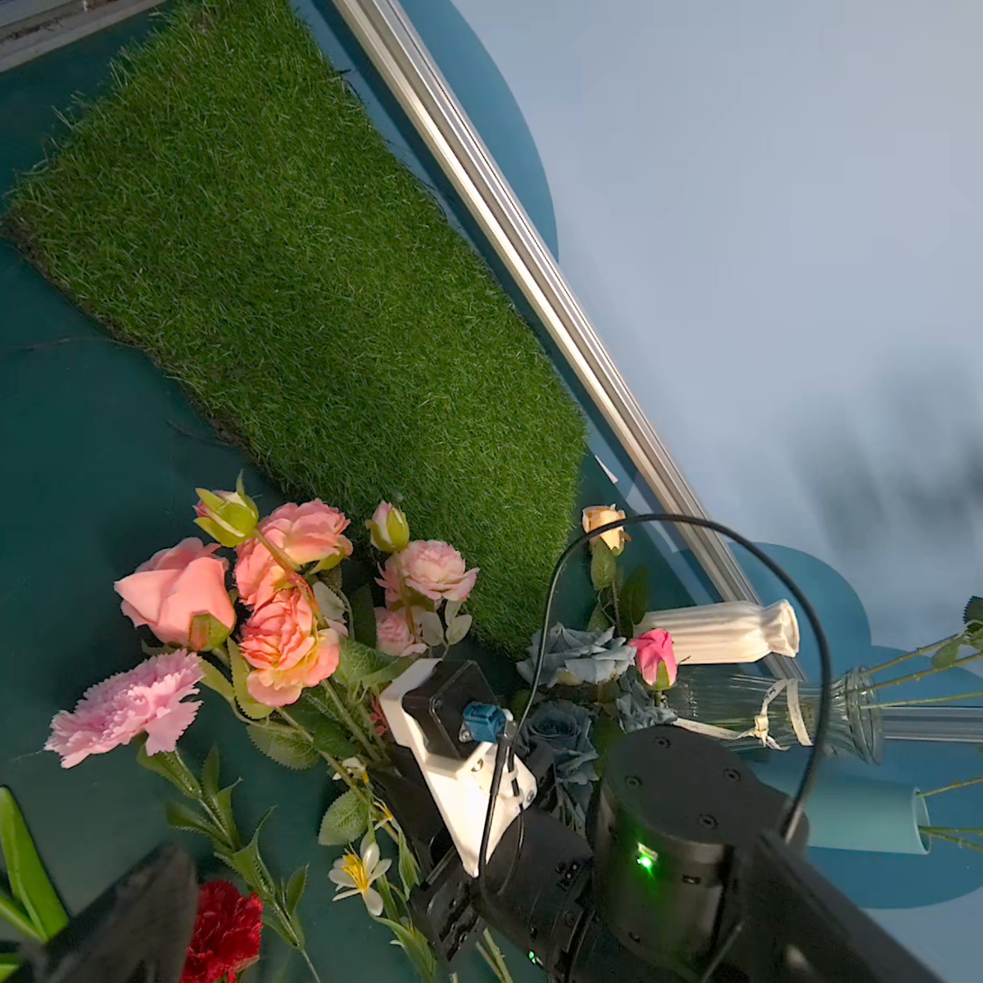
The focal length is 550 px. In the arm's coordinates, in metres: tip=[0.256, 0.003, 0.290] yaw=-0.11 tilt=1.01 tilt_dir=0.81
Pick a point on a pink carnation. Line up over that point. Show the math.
Pink carnation: pixel (130, 704)
Going straight down, the gripper lands at: (124, 750)
Gap right in the picture ≈ -0.002 m
Gap up in the picture ≈ 0.019 m
Picture right, in the arm's axes = (cos(yaw), sin(yaw)) = (cos(-0.11), sin(-0.11)) = (0.994, -0.110)
Picture up, in the arm's axes = (-sin(yaw), cos(yaw)) = (0.110, 0.994)
Move = gap right × picture right + gap up × picture up = -0.002 × (0.994, -0.110) + 0.019 × (0.110, 0.994) = (0.000, 0.019) m
Goal = tip + move = (0.256, 0.003) + (0.000, 0.019) = (0.256, 0.022) m
Length of the move = √(0.000² + 0.019²) = 0.019 m
Lined up to begin with (within 0.02 m)? 0.019 < 0.02, so yes
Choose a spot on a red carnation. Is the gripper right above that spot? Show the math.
Red carnation: pixel (218, 944)
Going straight down, the gripper lands at: (124, 750)
Gap right in the picture ≈ -0.034 m (measured in the arm's xy plane; from this camera angle, the point appears right of the landing spot)
Gap up in the picture ≈ -0.011 m
Picture right, in the arm's axes = (cos(yaw), sin(yaw)) = (cos(-0.11), sin(-0.11)) = (0.994, -0.110)
Picture up, in the arm's axes = (-sin(yaw), cos(yaw)) = (0.110, 0.994)
Move = gap right × picture right + gap up × picture up = -0.034 × (0.994, -0.110) + (-0.011) × (0.110, 0.994) = (-0.035, -0.007) m
Goal = tip + move = (0.256, 0.003) + (-0.035, -0.007) = (0.221, -0.004) m
Length of the move = √((-0.035)² + (-0.007)²) = 0.036 m
Lined up (within 0.02 m)? 0.036 ≥ 0.02, so no
